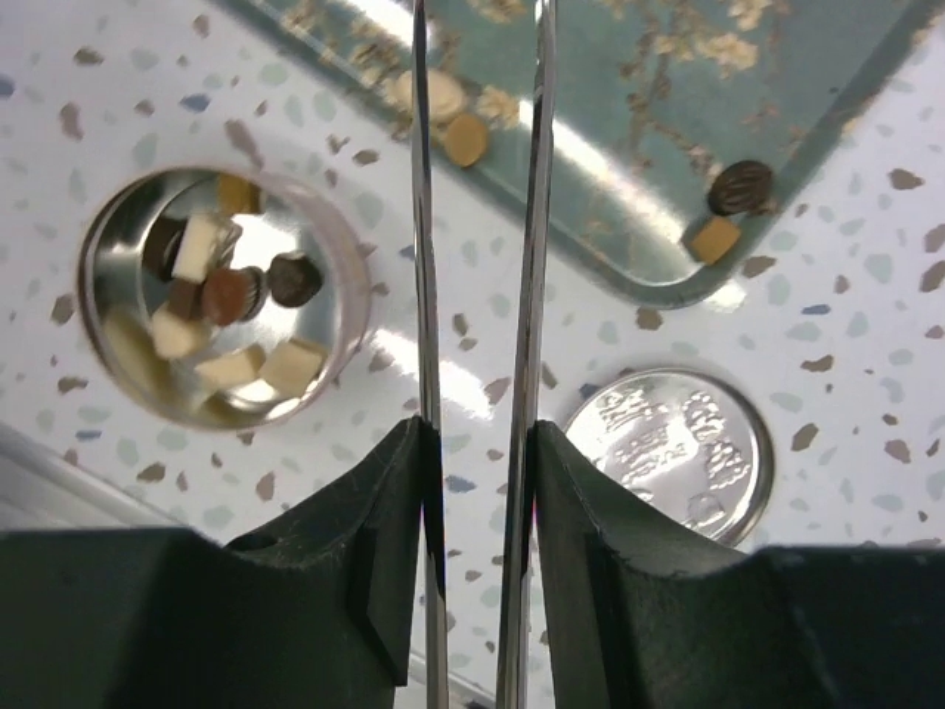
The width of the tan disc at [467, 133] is 2.3cm.
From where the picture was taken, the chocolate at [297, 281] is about 31.7cm away.
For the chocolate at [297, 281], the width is 2.9cm.
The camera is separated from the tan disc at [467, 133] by 30.3cm.
